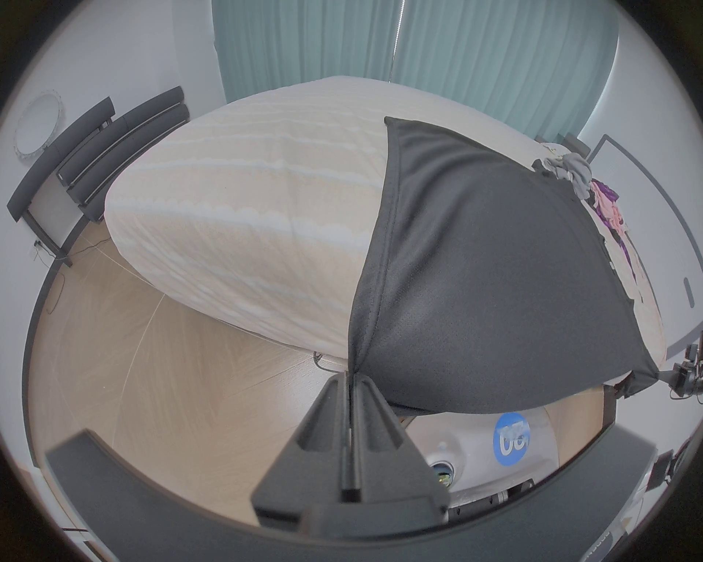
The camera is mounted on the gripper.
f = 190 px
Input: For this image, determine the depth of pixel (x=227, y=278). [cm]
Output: 19.9 centimeters
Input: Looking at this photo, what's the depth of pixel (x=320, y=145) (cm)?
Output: 21.6 centimeters
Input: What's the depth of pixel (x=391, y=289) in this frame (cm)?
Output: 12.0 centimeters
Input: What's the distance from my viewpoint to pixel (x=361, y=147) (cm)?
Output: 22.3 centimeters
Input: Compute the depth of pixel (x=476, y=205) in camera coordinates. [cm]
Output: 17.2 centimeters
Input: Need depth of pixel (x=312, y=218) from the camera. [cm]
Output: 15.4 centimeters
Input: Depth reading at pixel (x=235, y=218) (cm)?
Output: 15.4 centimeters
